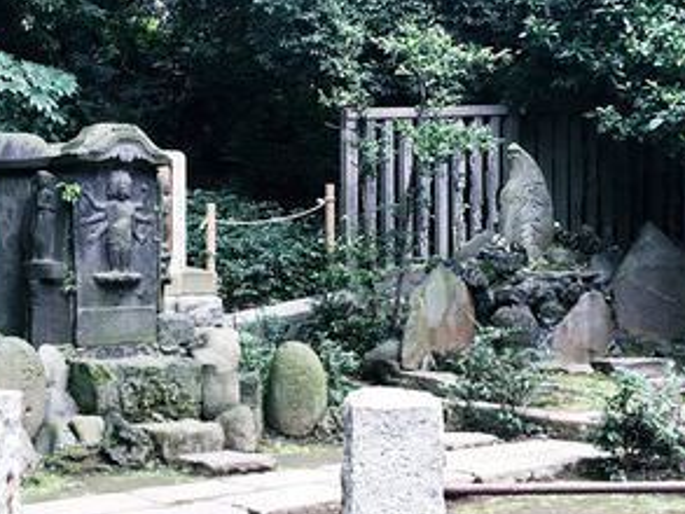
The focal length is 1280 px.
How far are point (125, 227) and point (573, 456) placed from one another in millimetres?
3250

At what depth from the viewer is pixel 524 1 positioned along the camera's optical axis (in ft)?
41.4

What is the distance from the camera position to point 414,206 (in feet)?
42.0

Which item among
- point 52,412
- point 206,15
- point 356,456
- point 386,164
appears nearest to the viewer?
point 356,456

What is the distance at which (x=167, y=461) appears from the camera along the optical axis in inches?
306

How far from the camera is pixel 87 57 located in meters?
16.3

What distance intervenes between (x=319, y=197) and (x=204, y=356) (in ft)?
24.3

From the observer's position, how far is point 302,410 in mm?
8839

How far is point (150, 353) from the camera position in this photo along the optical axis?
28.4 feet

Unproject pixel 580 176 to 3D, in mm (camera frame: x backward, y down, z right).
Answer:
(-13555, -842, 2479)

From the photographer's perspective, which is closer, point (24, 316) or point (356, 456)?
point (356, 456)

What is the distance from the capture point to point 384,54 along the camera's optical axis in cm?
1453

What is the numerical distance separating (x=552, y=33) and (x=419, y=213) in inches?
85.2

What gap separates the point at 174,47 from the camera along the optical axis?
1707 centimetres

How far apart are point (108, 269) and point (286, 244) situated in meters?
5.79

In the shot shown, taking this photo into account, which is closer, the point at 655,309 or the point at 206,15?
the point at 655,309

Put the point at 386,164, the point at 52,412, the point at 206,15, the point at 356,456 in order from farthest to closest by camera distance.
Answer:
the point at 206,15
the point at 386,164
the point at 52,412
the point at 356,456

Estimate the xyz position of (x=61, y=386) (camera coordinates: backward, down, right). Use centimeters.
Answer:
(-804, 82, -178)

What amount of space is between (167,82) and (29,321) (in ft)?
29.0

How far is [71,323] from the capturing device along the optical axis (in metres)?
8.53

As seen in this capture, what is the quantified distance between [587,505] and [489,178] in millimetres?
6791

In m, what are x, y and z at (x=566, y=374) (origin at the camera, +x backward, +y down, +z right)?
(-10.77, 0.98, 1.85)

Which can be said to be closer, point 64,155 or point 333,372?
point 64,155
